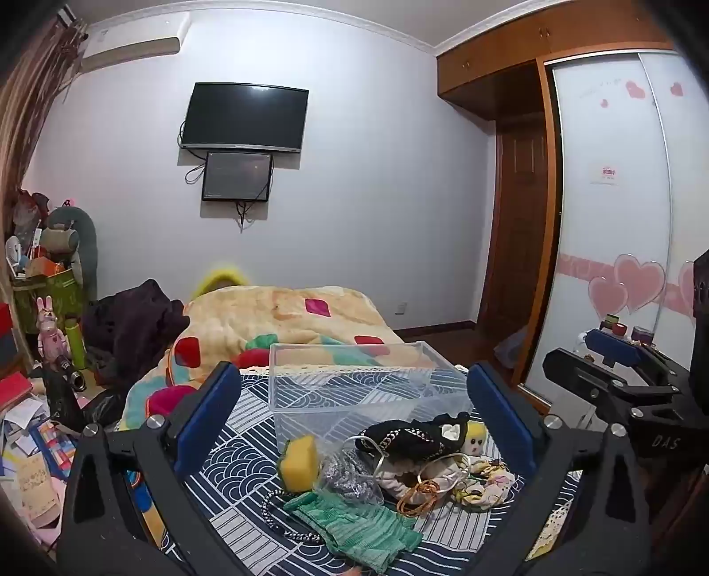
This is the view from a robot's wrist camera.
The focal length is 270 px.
* **the spot at x=174, y=430 compared to the spot at x=412, y=350, nearer:** The spot at x=174, y=430.
* **the spot at x=545, y=334 camera range:** 1.16 meters.
* **Euclidean the spot at x=317, y=190–the spot at x=266, y=139:** 0.45 meters.
* **the spot at x=163, y=270 camera distance:** 1.32 meters.
* **depth at the spot at x=449, y=60:** 1.52 meters.
